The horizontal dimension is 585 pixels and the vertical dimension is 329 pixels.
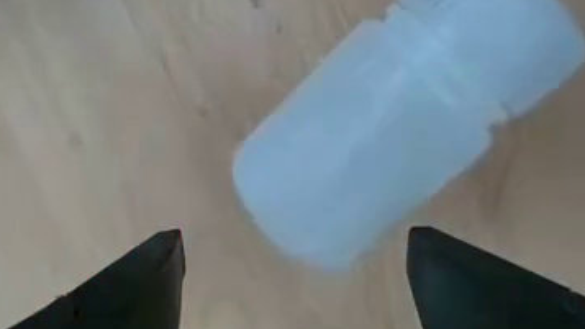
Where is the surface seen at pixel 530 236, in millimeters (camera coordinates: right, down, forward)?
(56, 17, 131)

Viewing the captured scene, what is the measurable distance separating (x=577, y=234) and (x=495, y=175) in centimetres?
2.3

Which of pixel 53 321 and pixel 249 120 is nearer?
pixel 53 321

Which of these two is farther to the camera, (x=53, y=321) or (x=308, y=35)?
(x=308, y=35)

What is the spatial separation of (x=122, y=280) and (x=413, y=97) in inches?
2.88

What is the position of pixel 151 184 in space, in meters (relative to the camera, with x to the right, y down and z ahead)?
(-0.038, 0.005, 0.142)

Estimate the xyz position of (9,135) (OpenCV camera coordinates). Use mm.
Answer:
(-81, -8, 145)

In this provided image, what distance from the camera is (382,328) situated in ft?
0.465

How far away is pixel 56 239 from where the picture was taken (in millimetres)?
150

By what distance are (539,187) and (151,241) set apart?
8.9 centimetres

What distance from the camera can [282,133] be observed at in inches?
5.04

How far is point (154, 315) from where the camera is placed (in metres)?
0.081

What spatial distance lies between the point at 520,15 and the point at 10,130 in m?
0.132

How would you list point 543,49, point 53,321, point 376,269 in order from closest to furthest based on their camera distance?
point 53,321 < point 543,49 < point 376,269

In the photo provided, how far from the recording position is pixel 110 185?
0.144m

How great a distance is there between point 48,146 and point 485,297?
11.8 centimetres

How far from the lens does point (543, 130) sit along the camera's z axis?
124 mm

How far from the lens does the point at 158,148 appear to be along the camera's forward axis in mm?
139

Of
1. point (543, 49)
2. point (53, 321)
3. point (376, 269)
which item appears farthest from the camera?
point (376, 269)

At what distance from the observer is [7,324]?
0.160 metres

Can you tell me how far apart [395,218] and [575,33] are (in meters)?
0.056

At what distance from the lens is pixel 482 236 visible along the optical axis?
132mm

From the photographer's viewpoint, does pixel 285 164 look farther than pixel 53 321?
Yes
